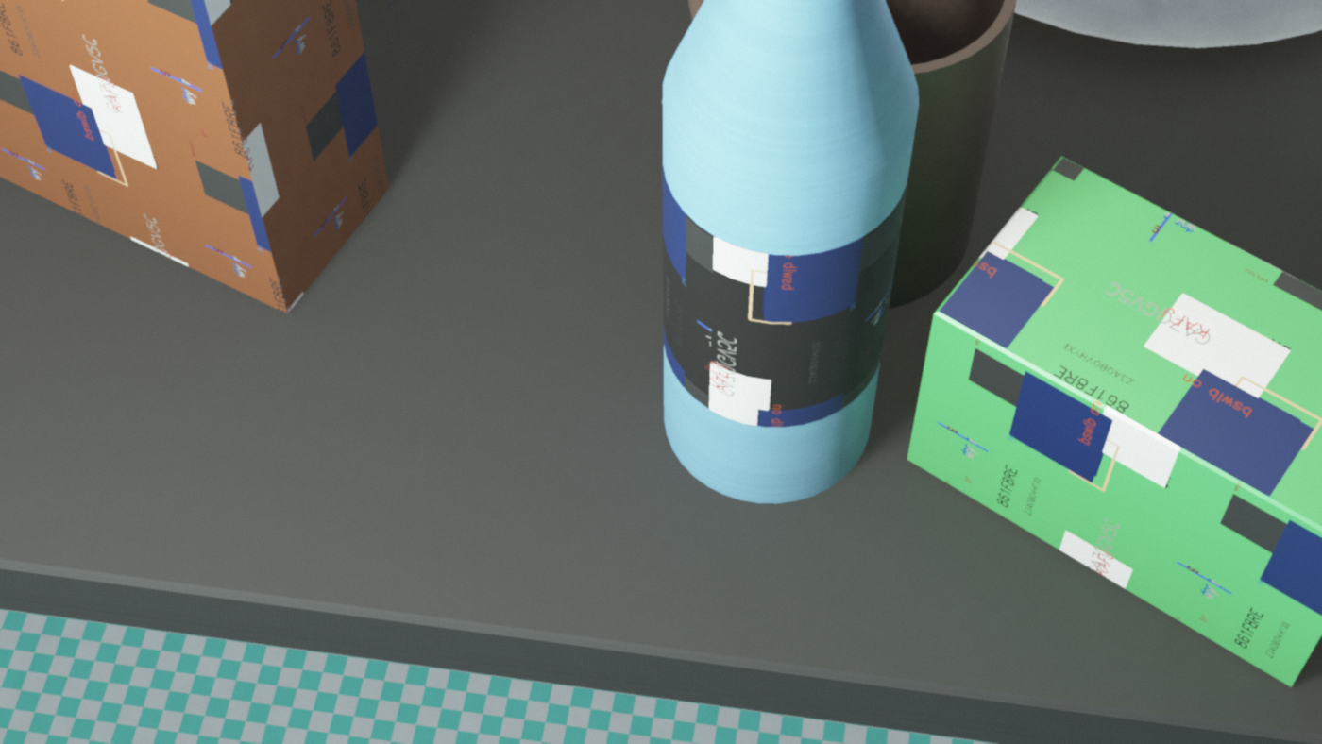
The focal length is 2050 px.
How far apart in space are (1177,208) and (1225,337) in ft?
0.409

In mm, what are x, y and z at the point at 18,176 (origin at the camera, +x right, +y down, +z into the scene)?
(-200, -61, 636)

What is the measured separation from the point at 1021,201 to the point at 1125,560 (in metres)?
0.136

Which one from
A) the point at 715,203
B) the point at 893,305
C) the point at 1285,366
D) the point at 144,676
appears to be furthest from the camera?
the point at 144,676

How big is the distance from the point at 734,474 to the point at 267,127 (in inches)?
6.26

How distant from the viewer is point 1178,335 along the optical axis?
1.704 feet

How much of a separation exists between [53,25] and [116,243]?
0.310ft

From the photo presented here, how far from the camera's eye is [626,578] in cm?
56.3

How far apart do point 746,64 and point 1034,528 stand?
0.184 meters

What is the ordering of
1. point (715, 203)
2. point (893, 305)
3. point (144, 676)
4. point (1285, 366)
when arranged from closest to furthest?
point (715, 203)
point (1285, 366)
point (893, 305)
point (144, 676)

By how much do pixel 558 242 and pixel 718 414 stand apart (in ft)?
0.354

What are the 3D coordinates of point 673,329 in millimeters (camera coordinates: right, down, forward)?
(3, -11, 536)

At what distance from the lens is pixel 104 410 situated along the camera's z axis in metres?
0.595

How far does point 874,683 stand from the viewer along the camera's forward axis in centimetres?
54.7

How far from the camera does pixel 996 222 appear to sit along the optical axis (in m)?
0.632

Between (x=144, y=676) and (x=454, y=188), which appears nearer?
(x=454, y=188)

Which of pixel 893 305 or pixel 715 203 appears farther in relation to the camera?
pixel 893 305

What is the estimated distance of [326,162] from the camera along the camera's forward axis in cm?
59.5

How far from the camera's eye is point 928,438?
568 mm

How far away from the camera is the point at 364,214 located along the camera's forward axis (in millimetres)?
631

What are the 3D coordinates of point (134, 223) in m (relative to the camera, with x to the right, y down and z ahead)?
(-0.159, -0.045, 0.619)

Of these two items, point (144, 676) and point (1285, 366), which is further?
point (144, 676)

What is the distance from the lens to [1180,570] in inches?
21.13
